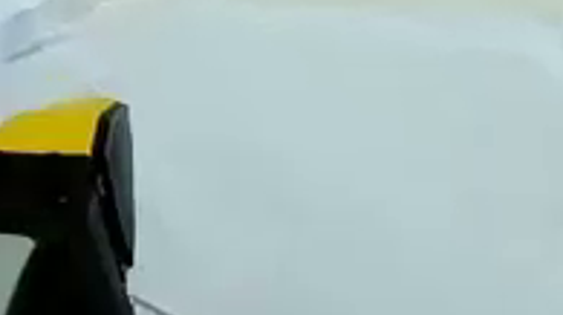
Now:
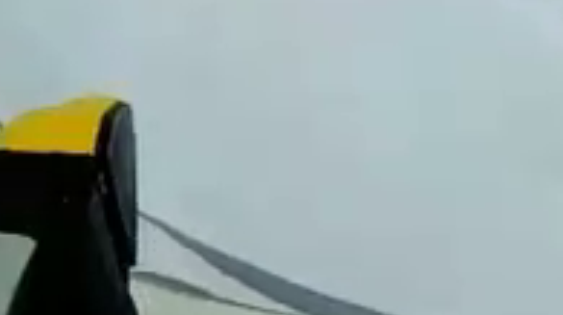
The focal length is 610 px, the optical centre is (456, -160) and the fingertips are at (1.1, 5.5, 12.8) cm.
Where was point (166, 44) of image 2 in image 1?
[171, 128]
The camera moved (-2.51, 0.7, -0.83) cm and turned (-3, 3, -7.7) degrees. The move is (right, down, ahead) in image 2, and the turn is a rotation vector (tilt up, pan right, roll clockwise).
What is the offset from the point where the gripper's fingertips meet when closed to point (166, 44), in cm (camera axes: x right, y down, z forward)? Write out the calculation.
Match in image 1: (171, 128)
Lens distortion: too large to triangulate
Estimated depth ≈ 22.2 cm
Right of the camera ≈ -12.0 cm
Down from the camera ≈ 8.5 cm
From the fingertips = (right, down, depth) − fingertips = (-12.0, 8.5, 22.2) − (1.1, 5.5, 12.8) = (-13.1, 3.0, 9.4) cm
Between the fingers? no
